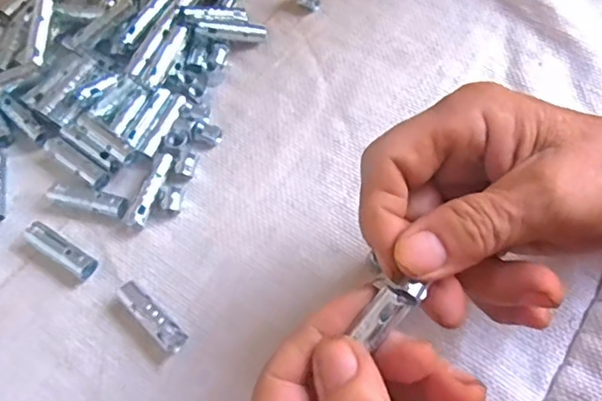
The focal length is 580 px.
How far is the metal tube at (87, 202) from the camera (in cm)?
29.3
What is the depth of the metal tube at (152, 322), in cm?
26.4
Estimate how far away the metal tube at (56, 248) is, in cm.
28.1
